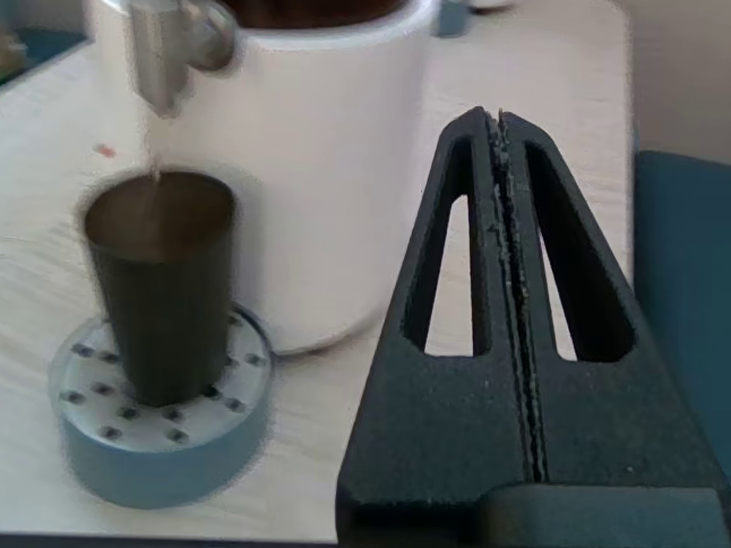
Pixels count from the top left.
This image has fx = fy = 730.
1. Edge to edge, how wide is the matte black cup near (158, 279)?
6 centimetres
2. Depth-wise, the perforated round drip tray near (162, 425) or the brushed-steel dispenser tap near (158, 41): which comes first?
The brushed-steel dispenser tap
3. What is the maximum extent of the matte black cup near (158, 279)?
12 centimetres
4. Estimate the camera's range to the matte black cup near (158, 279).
34 centimetres
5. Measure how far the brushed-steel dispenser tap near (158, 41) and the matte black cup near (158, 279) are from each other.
11 centimetres
